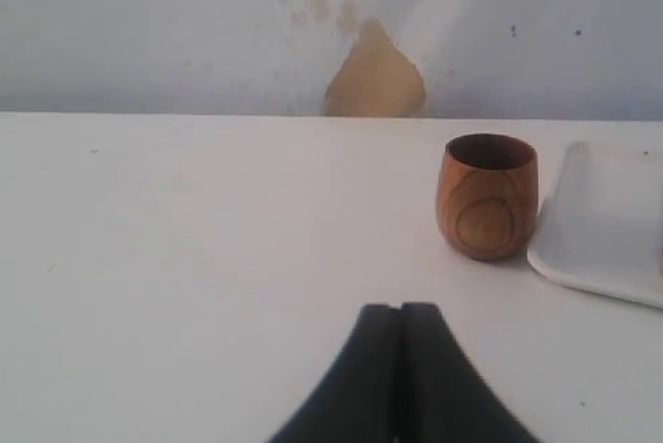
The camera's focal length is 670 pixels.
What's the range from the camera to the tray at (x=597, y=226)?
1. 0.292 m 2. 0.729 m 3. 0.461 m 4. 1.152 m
3
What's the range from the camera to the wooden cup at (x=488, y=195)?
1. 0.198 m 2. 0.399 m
2
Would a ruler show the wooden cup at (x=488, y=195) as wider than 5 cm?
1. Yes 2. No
1
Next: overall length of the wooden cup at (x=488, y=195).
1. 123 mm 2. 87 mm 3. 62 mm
2
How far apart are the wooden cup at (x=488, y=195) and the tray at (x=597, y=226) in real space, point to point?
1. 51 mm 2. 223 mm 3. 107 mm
3
